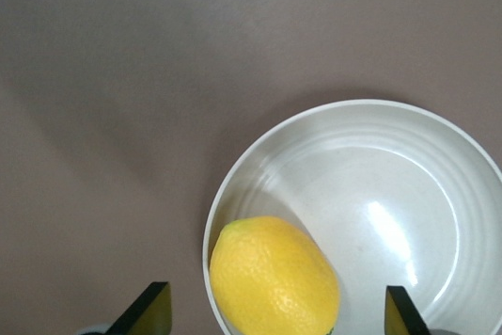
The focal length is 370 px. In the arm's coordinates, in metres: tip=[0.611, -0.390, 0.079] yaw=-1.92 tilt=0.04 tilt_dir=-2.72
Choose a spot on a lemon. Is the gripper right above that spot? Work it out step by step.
Lemon: at (274, 285)
Where the gripper would land: (280, 281)
Error right in the picture ≈ -0.002 m
Error up in the picture ≈ -0.002 m
Picture right, in the arm's axes = (cos(yaw), sin(yaw)) = (cos(-1.92), sin(-1.92)) = (-0.342, -0.940)
Picture up, in the arm's axes = (-sin(yaw), cos(yaw)) = (0.940, -0.342)
Move = error right × picture right + error up × picture up = -0.002 × (-0.342, -0.940) + (-0.002) × (0.940, -0.342) = (-0.001, 0.003) m
Goal = tip + move = (0.611, -0.390) + (-0.001, 0.003) = (0.610, -0.387) m
Distance to move = √((-0.001)² + 0.003²) = 0.003 m
Lined up (within 0.02 m)? 0.003 < 0.02, so yes
